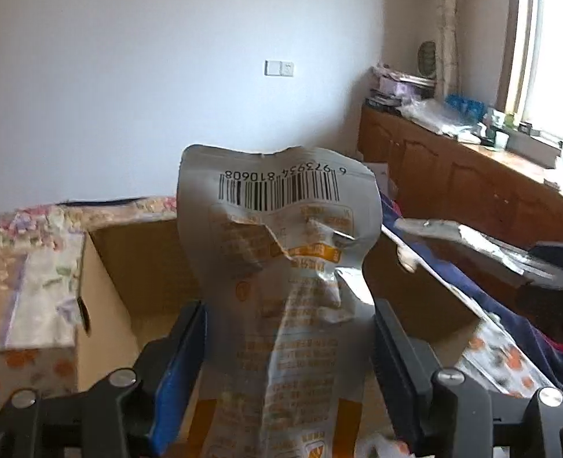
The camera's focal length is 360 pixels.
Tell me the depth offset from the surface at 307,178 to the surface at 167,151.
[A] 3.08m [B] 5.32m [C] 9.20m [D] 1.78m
D
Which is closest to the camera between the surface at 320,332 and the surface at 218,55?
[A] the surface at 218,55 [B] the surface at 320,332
B
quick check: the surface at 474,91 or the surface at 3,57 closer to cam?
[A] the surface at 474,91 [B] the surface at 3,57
B
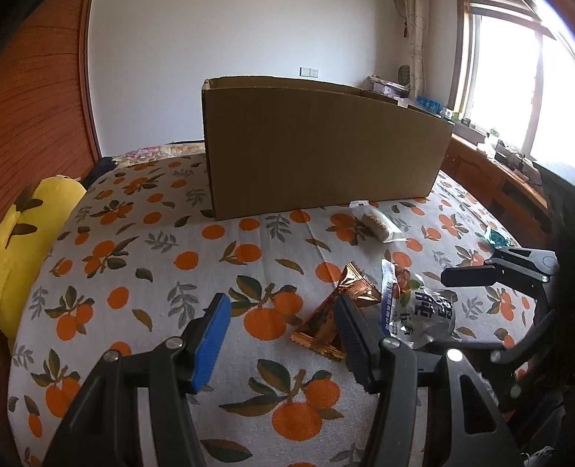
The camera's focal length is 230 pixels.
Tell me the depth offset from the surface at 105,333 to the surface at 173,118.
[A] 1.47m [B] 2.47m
A
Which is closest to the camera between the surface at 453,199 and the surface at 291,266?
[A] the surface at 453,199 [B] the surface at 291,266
B
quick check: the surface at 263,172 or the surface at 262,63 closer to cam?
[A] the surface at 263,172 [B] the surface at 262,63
A
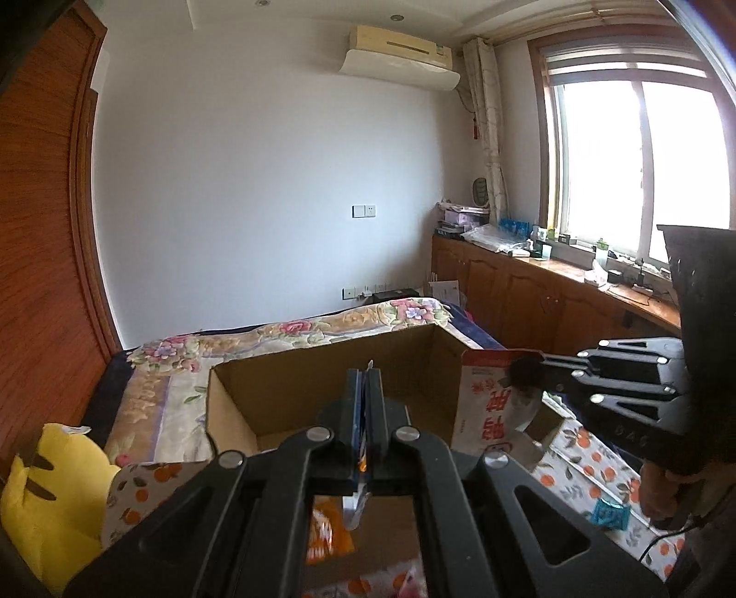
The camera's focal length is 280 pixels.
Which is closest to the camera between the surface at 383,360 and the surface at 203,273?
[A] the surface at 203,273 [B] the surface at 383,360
B
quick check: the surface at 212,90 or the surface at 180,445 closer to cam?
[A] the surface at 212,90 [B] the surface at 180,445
B
